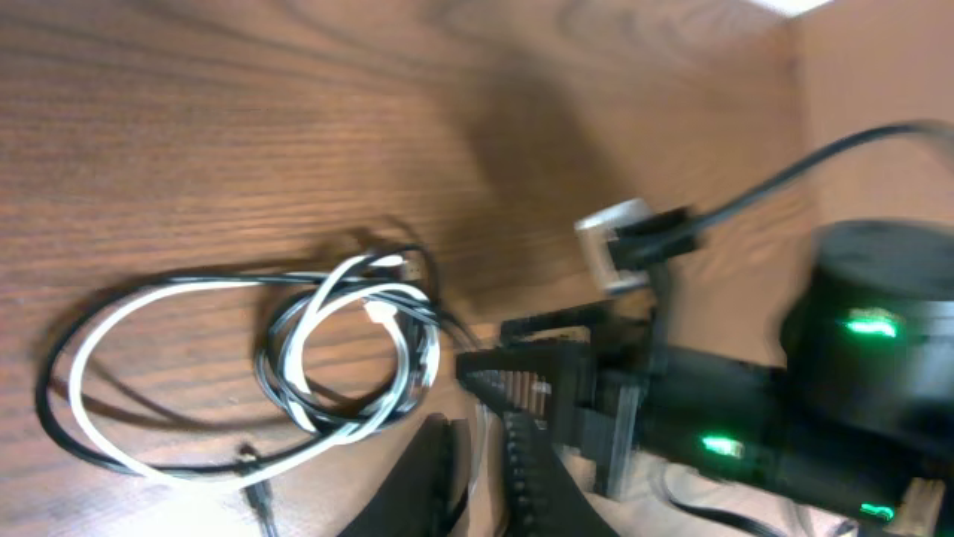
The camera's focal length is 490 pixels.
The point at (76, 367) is zero centimetres above the table.
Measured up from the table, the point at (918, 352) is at twenty-four centimetres.
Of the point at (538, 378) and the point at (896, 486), the point at (896, 486) is higher.
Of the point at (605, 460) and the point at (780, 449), the point at (605, 460) is lower.
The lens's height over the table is twenty-eight centimetres.
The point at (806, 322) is twenty-one centimetres above the table.
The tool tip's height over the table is twenty centimetres.
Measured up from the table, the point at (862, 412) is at twenty-two centimetres.
